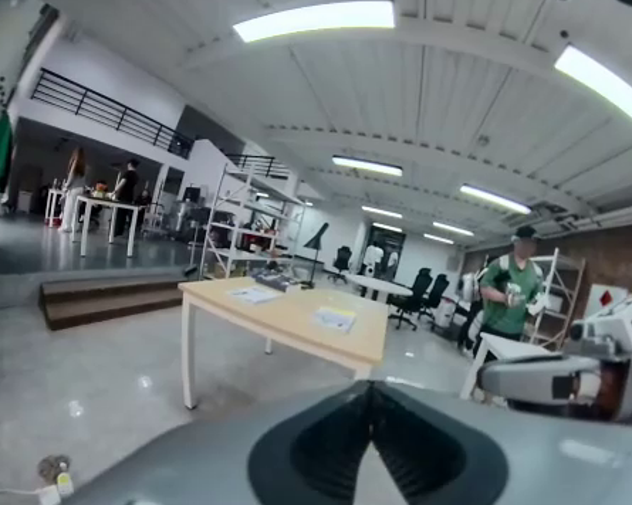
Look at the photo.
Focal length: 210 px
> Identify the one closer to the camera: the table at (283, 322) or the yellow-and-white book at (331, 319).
Measured from the camera, the closer of the table at (283, 322) and the yellow-and-white book at (331, 319) is the table.
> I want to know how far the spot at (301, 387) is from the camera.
Measured from the camera, the spot at (301, 387) is 1.46 meters away.
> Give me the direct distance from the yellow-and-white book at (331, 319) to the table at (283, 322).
Measured in 3D, the distance from the yellow-and-white book at (331, 319) to the table at (283, 322) is 0.25 meters.
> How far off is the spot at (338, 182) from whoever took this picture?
The distance from the camera to the spot at (338, 182) is 5.32 meters.
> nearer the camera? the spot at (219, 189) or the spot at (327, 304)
Between the spot at (219, 189) and the spot at (327, 304), the lens is nearest to the spot at (327, 304).
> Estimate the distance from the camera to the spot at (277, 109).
From the viewpoint of this photo, the spot at (277, 109) is 3.03 meters away.
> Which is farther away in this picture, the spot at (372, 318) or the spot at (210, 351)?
Comparing how far the spot at (372, 318) and the spot at (210, 351) are from the camera, the farther is the spot at (210, 351).
